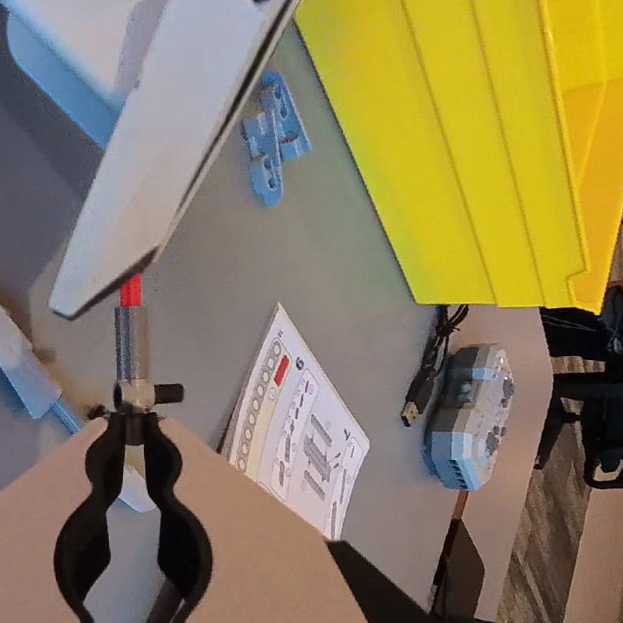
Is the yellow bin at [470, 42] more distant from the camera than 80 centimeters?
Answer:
nope
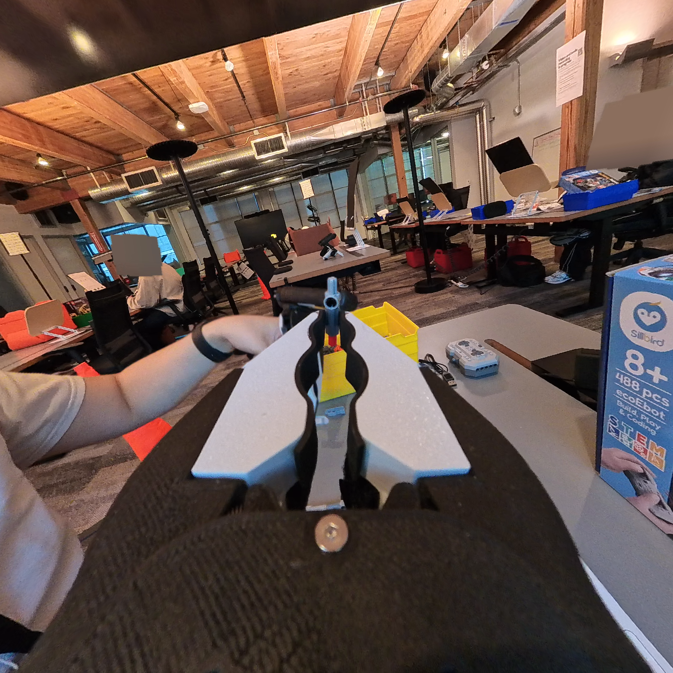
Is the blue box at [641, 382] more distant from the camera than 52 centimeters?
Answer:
nope
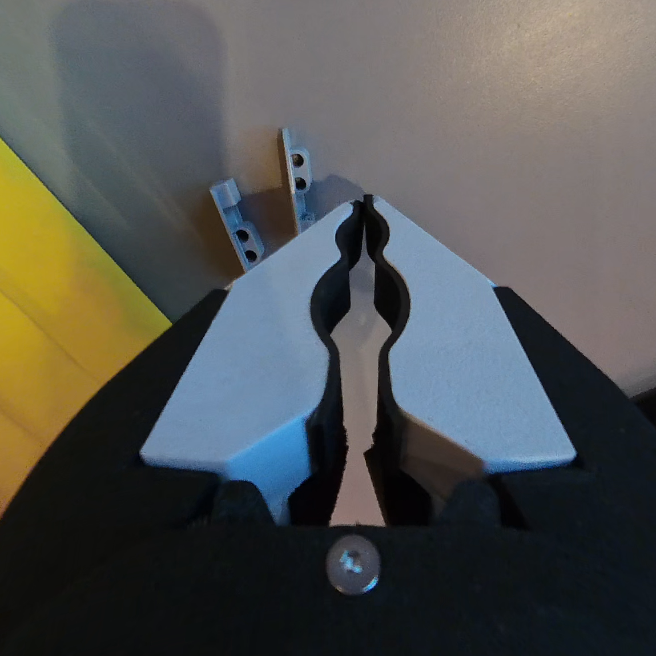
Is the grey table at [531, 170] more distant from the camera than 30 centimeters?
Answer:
nope
